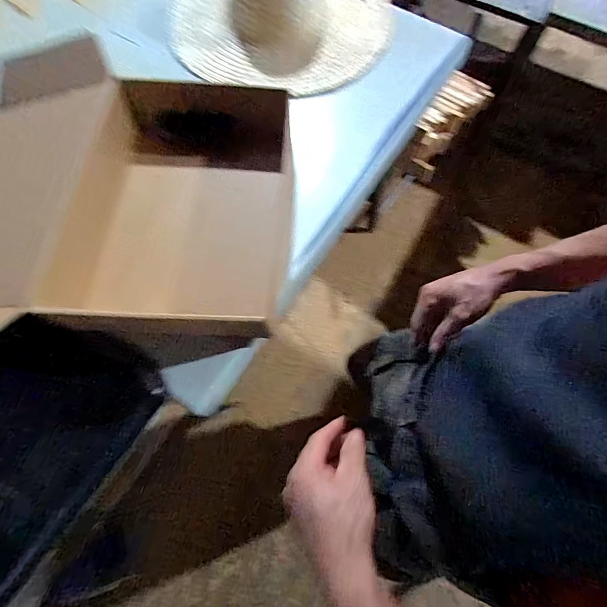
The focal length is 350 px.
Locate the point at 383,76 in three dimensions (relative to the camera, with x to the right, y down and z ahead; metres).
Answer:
(0.152, -0.427, 0.621)

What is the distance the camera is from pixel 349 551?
0.30m

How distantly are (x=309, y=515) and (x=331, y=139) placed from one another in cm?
63.2

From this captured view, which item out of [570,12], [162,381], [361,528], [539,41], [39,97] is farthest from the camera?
[539,41]

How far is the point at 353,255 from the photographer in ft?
4.93

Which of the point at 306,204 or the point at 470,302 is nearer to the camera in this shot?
the point at 470,302

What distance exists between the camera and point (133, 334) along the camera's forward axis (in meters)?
0.47

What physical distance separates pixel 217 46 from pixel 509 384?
735 millimetres

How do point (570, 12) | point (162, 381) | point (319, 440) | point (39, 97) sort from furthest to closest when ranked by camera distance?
point (570, 12) → point (39, 97) → point (162, 381) → point (319, 440)

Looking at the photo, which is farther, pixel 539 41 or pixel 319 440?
pixel 539 41

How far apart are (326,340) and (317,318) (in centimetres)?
9.3

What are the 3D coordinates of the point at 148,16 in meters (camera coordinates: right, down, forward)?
(-0.305, -0.571, 0.686)

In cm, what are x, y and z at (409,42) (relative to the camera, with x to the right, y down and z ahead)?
(21.4, -52.5, 65.4)

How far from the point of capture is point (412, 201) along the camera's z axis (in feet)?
5.12

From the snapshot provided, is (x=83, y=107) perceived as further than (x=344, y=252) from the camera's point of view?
No

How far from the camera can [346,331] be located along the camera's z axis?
1428 millimetres

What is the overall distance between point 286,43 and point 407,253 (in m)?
1.08

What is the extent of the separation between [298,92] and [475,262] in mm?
1196

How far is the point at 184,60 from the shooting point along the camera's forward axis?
645mm

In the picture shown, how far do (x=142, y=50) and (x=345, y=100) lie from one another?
1.307 feet

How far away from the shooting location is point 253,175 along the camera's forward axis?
0.55 meters

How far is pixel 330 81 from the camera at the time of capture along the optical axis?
60.7cm

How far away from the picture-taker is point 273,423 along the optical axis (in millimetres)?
1331
